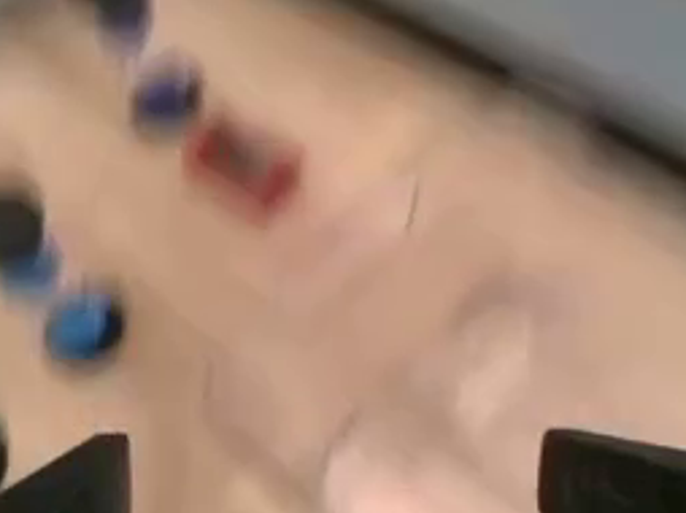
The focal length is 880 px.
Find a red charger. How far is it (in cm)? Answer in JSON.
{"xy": [241, 160], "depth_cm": 47.3}
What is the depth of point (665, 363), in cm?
37.2
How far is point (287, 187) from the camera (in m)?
0.468
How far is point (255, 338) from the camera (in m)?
0.429
